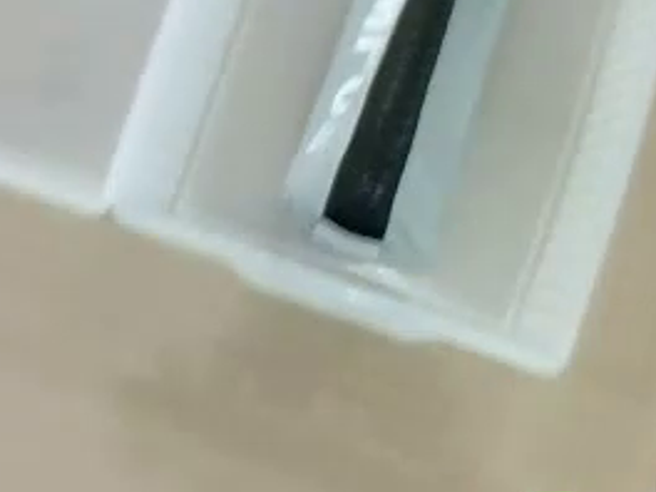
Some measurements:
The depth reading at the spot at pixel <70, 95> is 0.47 metres.
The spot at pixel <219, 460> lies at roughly 0.46 metres from the camera.
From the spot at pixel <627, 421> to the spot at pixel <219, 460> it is 0.22 metres.
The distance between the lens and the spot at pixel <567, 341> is 0.39 metres.
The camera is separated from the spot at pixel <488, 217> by 0.47 metres.
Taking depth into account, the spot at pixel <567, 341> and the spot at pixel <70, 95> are 0.28 metres apart.
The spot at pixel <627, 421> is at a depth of 0.47 metres.
